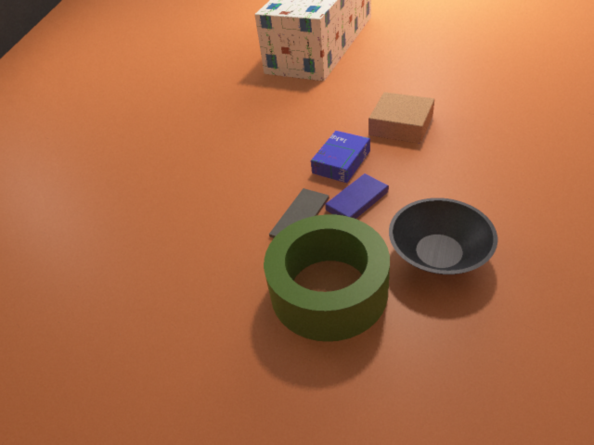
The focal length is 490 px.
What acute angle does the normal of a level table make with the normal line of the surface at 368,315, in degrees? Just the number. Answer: 90
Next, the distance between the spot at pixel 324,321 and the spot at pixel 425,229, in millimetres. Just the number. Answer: 164
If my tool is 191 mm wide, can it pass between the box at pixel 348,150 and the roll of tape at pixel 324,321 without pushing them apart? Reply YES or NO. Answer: NO
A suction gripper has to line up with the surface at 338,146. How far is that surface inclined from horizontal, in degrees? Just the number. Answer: 0
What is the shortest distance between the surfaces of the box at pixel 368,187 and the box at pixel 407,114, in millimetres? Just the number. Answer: 89
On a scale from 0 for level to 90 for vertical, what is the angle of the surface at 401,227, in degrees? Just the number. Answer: 49
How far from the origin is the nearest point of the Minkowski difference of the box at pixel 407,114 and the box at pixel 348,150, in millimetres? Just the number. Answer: 32
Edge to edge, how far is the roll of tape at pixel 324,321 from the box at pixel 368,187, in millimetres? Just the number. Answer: 35
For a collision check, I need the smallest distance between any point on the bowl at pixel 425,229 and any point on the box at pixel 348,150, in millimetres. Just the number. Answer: 97
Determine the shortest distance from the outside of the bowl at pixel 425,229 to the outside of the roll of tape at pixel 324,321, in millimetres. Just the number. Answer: 11
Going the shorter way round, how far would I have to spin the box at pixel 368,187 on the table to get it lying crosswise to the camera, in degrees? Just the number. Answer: 45
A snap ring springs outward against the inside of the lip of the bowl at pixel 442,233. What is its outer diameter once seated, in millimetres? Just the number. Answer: 94
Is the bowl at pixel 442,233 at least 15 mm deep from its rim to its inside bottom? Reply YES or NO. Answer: YES
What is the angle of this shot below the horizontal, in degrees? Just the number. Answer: 44
